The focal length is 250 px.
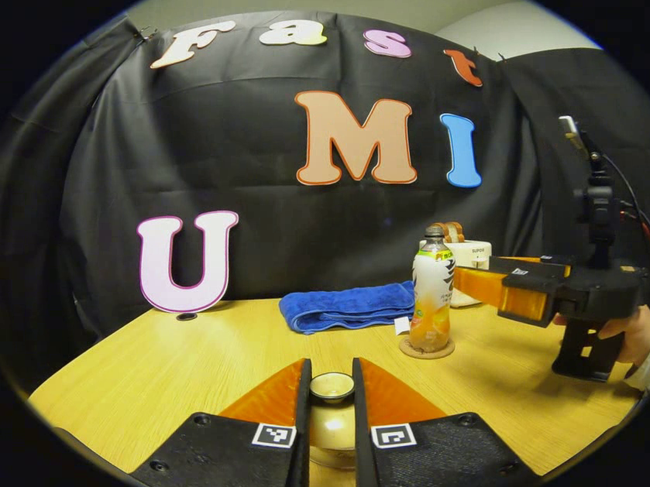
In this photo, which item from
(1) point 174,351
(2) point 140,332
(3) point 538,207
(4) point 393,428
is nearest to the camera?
(4) point 393,428

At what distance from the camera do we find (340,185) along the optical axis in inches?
26.82

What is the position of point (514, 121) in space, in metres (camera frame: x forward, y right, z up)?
(0.708, 0.799, 0.610)

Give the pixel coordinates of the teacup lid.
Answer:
[331,388]

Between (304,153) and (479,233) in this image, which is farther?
(479,233)

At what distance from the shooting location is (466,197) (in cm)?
75.1

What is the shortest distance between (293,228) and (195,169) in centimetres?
35.0

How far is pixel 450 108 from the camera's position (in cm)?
71.2

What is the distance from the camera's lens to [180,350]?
353mm

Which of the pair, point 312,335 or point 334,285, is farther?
point 334,285

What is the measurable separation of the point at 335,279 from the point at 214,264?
344mm

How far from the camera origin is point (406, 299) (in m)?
0.55

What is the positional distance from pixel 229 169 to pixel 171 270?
372mm

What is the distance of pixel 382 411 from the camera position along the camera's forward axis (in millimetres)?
83

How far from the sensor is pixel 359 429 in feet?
0.23

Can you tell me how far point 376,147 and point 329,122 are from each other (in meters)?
0.16

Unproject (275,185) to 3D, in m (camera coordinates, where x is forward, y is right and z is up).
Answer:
(0.658, -0.136, 0.182)

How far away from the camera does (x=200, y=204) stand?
630 millimetres
